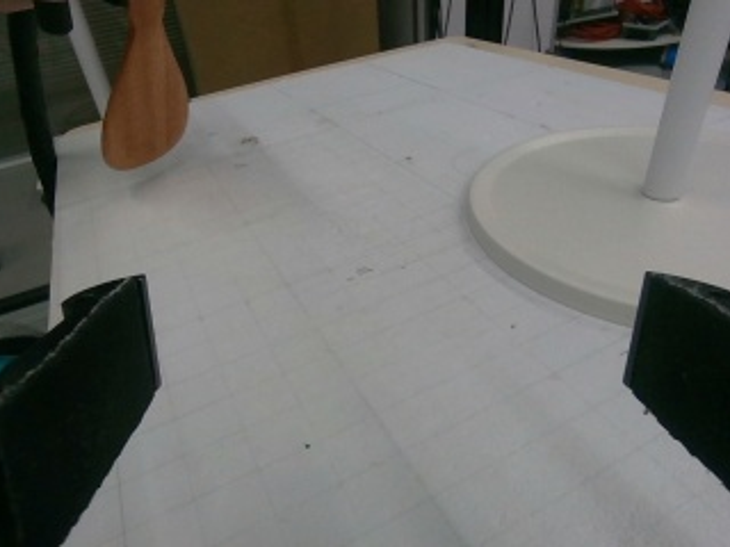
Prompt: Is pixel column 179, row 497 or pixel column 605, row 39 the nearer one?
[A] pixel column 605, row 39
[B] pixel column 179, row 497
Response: B

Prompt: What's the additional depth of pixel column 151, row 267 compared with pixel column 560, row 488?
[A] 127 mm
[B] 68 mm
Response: A

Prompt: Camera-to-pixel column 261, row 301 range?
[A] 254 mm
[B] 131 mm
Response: A

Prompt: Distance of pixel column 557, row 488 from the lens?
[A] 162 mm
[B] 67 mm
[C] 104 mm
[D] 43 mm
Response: A

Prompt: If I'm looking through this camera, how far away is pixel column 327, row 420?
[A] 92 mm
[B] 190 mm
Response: B

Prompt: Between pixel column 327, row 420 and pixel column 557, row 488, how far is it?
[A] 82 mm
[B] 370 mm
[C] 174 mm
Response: A

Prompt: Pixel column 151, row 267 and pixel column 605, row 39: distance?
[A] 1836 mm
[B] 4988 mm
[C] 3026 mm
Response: C

